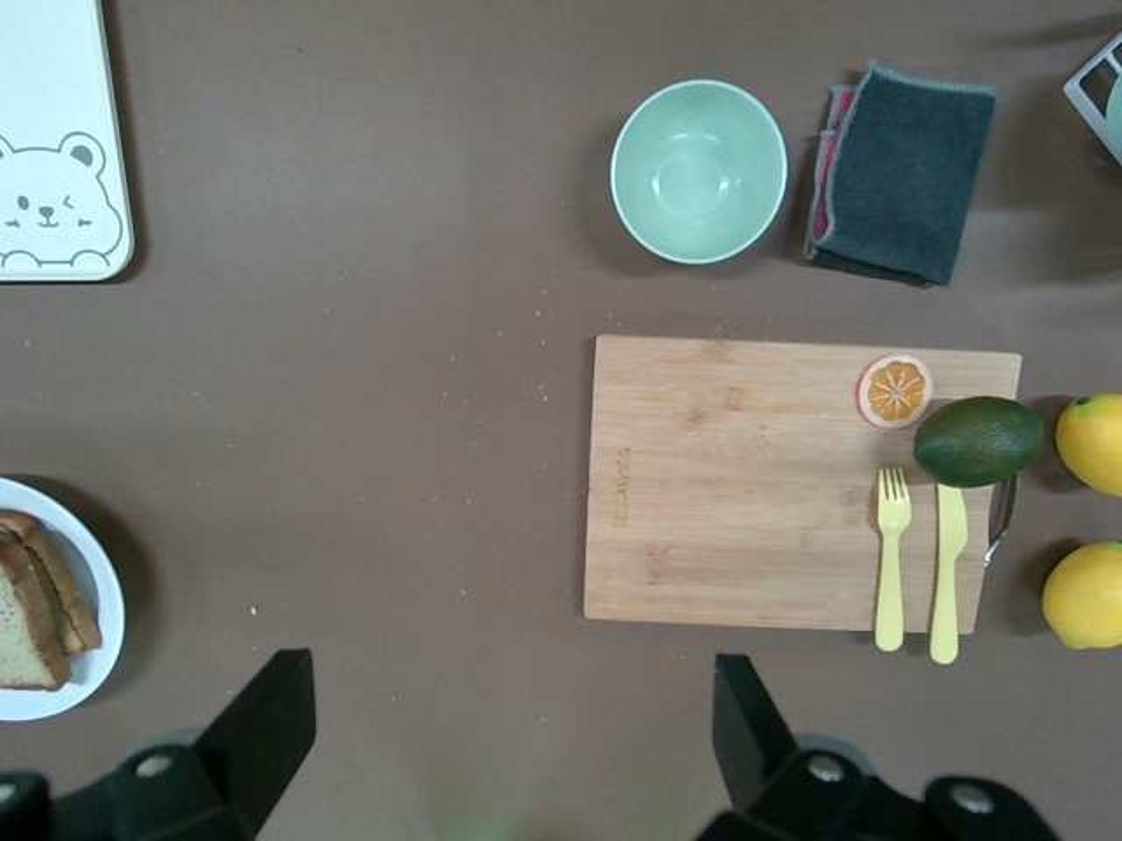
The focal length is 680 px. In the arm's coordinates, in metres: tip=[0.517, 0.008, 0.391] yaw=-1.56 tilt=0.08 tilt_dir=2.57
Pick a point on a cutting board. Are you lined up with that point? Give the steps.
Cutting board: at (733, 463)
Going straight down, the gripper lands at: (567, 410)
Offset right in the image: about 0.133 m
Offset up in the image: about -0.040 m
Image right, in the arm's axes = (cos(yaw), sin(yaw)) = (cos(-1.56), sin(-1.56)) = (0.011, -1.000)
Image up, in the arm's axes = (-sin(yaw), cos(yaw)) = (1.000, 0.011)
Move = offset right * image right + offset up * image up = 0.133 * (0.011, -1.000) + (-0.040) * (1.000, 0.011) = (-0.039, -0.133) m
Goal = tip + move = (0.517, 0.008) + (-0.039, -0.133) = (0.478, -0.125) m
Distance to move = sqrt((-0.039)^2 + (-0.133)^2) = 0.139 m
Lined up (within 0.02 m)? 0.139 >= 0.02, so no
